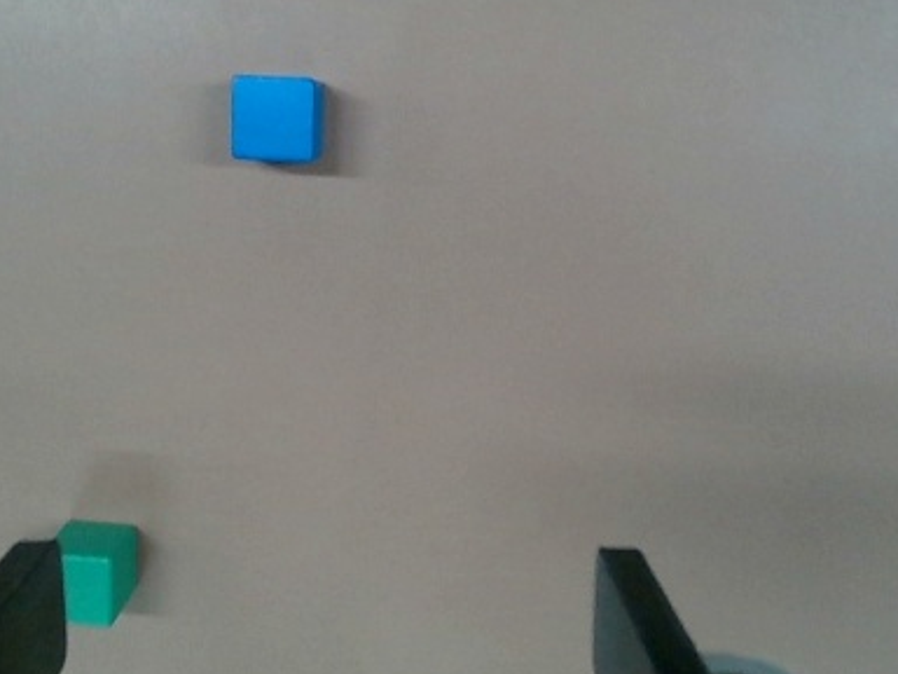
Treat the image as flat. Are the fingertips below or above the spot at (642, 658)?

In the image, the fingertips are above the spot at (642, 658).

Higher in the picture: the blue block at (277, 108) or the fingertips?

The blue block at (277, 108) is higher in the picture.

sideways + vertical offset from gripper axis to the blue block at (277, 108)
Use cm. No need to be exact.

Slide 6 centimeters left and 9 centimeters up.

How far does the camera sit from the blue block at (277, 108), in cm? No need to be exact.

I'd estimate 55 centimeters.

